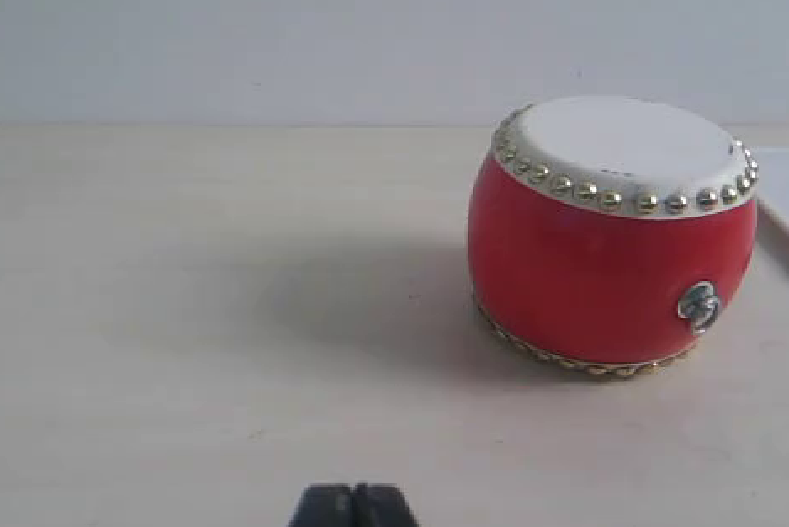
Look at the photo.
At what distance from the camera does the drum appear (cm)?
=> It's about 35.6cm away.
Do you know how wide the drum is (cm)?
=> 13.3cm, roughly.
